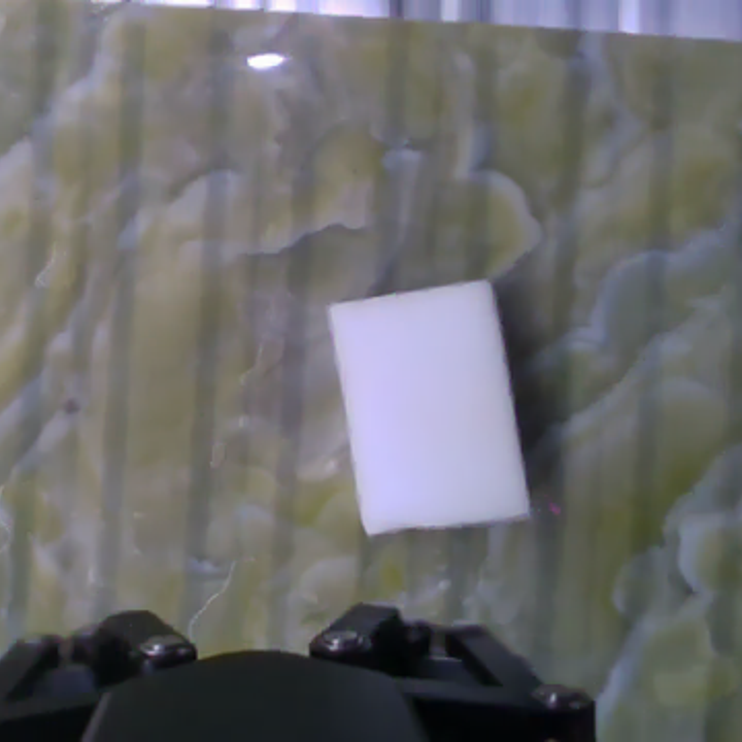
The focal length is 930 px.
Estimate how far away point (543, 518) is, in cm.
40.7
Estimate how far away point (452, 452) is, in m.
0.379
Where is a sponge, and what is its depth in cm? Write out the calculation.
Location: (417, 339)
Opposite edges: (411, 293), (447, 525)
Apparent size = √((447 − 411)² + (525 − 293)²) = 235 px
Real size ≈ 9.6 cm
Distance = focal length × real size ÷ apparent size = 930 × 9.6 ÷ 235 = 38.0 cm
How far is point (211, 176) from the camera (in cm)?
41.0
